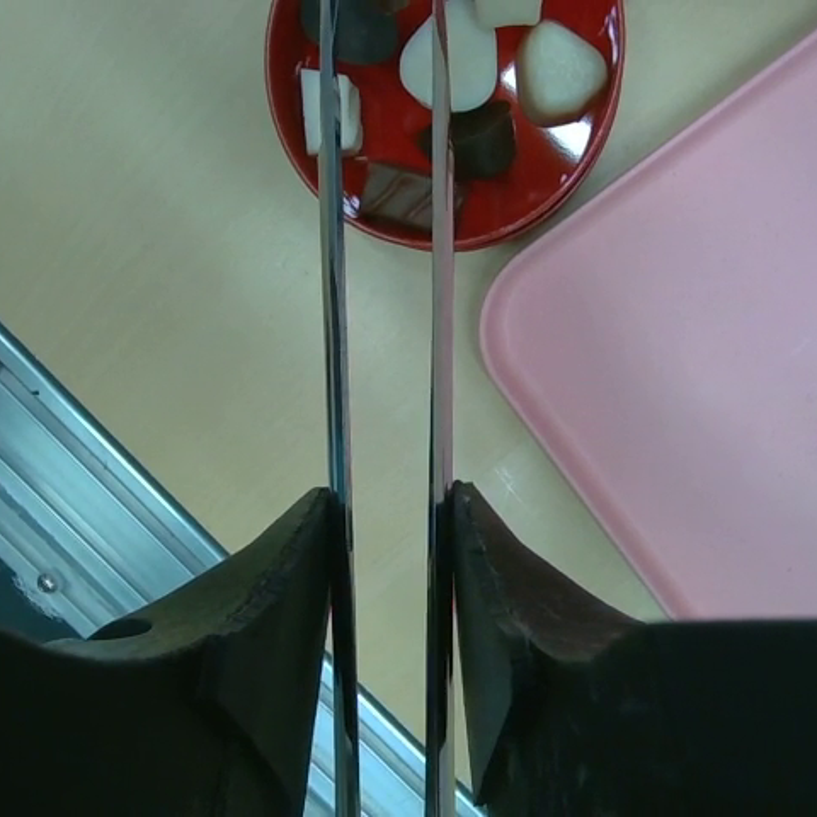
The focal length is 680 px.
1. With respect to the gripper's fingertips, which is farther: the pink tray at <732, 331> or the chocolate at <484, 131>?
pink tray
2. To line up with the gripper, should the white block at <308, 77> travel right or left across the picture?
right
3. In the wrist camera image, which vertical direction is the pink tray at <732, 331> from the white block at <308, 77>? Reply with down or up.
down
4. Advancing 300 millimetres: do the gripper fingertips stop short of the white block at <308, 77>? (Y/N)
N.
